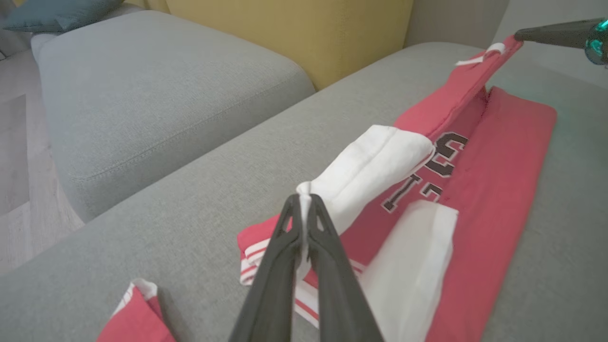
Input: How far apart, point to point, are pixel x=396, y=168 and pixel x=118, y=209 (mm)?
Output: Roughly 319 mm in a straight line.
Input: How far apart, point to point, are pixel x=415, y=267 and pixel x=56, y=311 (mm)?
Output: Roughly 304 mm in a straight line.
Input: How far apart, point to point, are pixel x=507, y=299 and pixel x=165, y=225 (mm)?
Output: Roughly 314 mm in a straight line.
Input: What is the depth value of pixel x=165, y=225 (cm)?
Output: 24.0 cm, roughly.
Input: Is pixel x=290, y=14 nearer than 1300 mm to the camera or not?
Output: Yes
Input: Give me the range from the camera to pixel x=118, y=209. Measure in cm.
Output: I'd estimate 27.9 cm.
